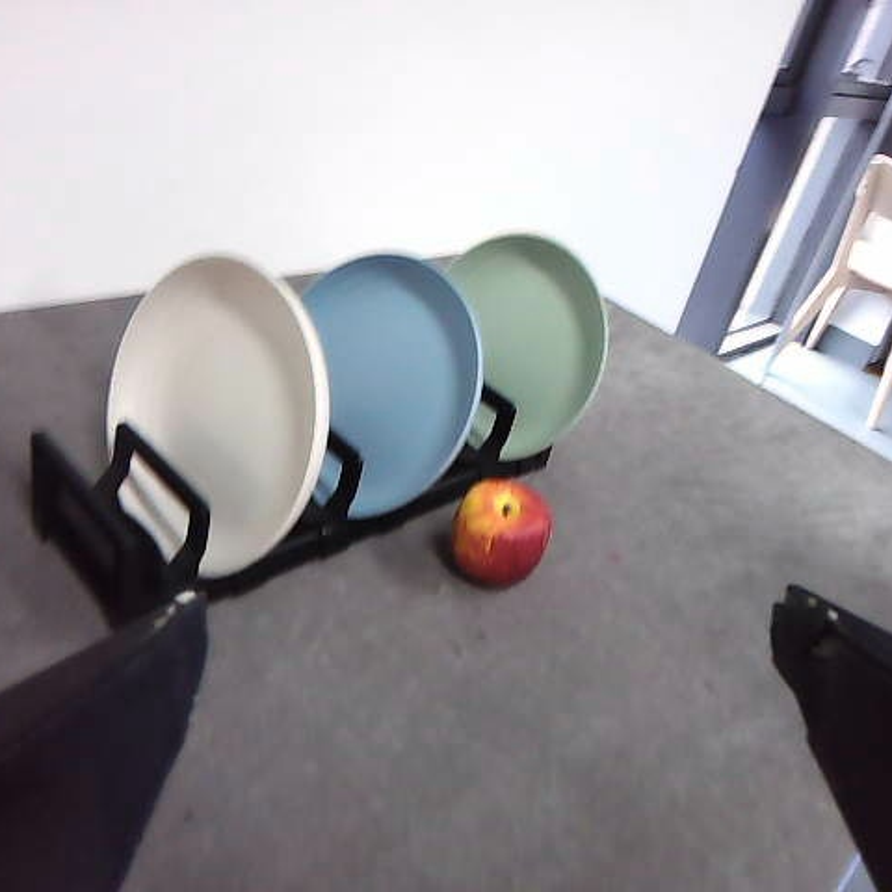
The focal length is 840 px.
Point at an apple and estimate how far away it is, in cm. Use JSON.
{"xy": [504, 519], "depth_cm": 59.5}
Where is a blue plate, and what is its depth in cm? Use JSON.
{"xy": [396, 329], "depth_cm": 64.8}
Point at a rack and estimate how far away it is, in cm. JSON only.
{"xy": [106, 547], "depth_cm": 51.4}
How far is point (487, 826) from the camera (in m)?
0.460
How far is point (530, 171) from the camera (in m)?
1.204
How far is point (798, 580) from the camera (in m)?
0.727
